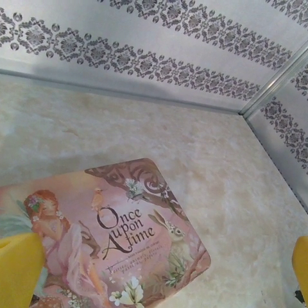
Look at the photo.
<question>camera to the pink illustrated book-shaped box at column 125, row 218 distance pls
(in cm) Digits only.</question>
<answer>30.9</answer>
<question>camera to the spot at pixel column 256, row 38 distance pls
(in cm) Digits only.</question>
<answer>64.8</answer>
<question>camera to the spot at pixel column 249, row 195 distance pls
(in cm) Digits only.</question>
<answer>60.0</answer>
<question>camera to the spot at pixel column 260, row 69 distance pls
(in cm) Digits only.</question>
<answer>75.3</answer>
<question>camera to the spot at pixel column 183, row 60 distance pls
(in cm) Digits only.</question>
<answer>63.0</answer>
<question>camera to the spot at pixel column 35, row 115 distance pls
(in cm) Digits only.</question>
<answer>44.9</answer>
